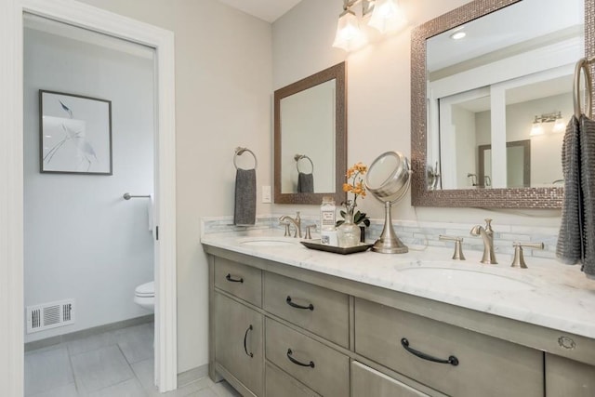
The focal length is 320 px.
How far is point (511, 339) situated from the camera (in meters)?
0.71

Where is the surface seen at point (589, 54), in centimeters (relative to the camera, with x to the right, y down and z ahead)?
(95, -47, 104)

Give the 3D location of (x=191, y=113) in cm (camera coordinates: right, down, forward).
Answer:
(-66, -52, 197)

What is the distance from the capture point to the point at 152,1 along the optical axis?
183 cm

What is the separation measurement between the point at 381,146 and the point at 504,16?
700 mm

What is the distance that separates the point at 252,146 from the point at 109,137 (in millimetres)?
1334

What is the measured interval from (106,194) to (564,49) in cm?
299

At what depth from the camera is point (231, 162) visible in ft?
7.04

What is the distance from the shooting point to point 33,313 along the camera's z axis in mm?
2330

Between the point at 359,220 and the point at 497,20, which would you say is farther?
the point at 359,220

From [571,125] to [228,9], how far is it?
2.08 metres

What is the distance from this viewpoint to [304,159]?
2104mm

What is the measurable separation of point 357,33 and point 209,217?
137cm

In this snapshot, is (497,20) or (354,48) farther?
(354,48)

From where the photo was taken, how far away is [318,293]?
1195 millimetres

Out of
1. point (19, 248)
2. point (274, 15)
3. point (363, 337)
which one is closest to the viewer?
point (363, 337)

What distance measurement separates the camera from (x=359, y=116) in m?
1.75

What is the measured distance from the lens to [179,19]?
193 centimetres

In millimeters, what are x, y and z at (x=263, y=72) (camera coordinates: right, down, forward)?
(-247, -919, 2322)

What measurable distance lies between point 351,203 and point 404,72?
694mm

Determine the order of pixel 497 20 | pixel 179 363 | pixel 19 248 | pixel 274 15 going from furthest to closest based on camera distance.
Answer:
1. pixel 274 15
2. pixel 179 363
3. pixel 19 248
4. pixel 497 20

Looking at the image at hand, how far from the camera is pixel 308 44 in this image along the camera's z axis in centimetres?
207

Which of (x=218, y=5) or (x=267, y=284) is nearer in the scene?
(x=267, y=284)
